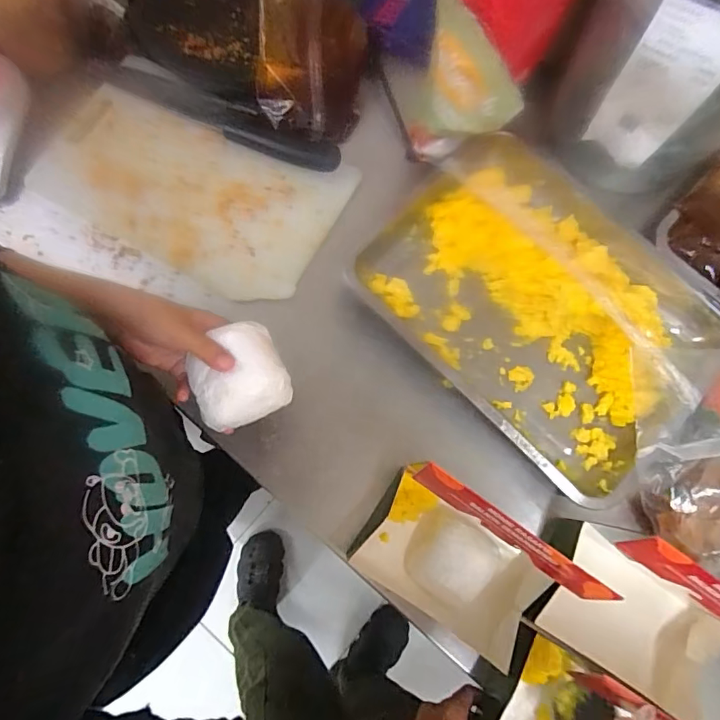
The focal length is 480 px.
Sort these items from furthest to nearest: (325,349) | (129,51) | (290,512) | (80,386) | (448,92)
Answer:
(290,512) → (129,51) → (325,349) → (448,92) → (80,386)

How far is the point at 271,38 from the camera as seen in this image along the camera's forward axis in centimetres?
56.8

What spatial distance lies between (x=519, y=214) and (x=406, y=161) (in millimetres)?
161

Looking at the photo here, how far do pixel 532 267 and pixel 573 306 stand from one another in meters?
0.066

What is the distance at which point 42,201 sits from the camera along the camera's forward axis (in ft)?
1.970

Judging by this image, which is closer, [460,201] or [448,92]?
[448,92]

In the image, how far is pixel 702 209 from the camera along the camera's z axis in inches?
23.05

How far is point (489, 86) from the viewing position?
463 mm

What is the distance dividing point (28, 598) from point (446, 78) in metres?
0.537

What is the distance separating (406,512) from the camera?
0.513 metres

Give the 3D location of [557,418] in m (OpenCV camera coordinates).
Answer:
(0.231, 0.068, 0.560)

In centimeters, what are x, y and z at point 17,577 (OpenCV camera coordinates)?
(-17.1, 10.9, 23.9)

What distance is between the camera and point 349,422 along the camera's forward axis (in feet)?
1.819

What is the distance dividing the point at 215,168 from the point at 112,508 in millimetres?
471

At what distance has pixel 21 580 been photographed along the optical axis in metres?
0.240

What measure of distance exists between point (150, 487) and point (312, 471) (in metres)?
0.235

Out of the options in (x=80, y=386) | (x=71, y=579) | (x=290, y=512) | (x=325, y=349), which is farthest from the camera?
(x=290, y=512)

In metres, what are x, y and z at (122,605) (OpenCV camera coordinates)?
(-0.139, 0.143, 0.279)

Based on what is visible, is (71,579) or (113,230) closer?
(71,579)

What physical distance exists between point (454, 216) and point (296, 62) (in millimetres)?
269

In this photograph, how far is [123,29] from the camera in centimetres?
62.3

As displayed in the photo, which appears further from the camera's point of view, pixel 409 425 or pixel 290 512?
pixel 290 512

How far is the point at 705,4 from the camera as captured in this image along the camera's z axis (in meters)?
0.417
